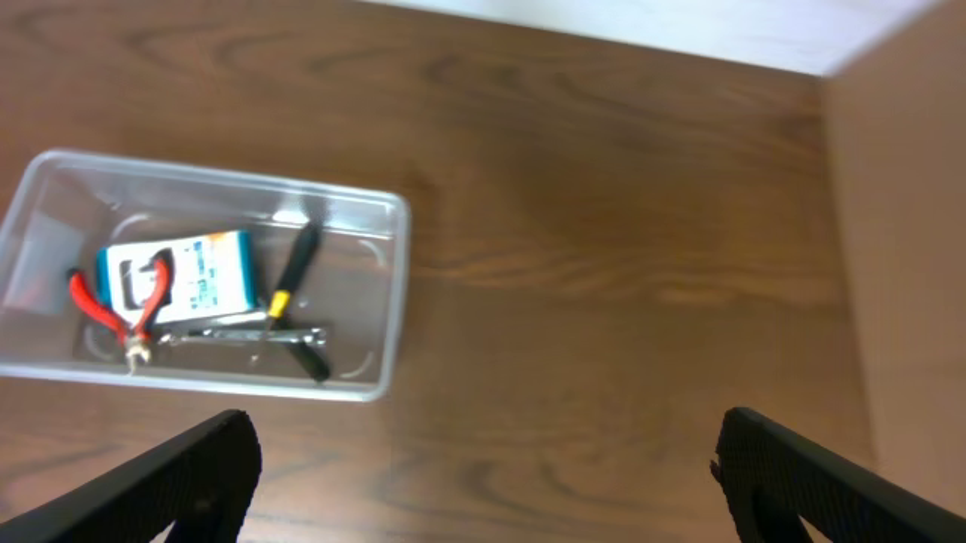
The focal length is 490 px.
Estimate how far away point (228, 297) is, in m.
0.461
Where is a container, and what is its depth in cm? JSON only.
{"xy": [95, 201], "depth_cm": 47.2}
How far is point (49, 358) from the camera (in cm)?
44.4
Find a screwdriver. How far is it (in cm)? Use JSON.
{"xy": [307, 240], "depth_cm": 50.9}
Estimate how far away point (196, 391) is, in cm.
47.1
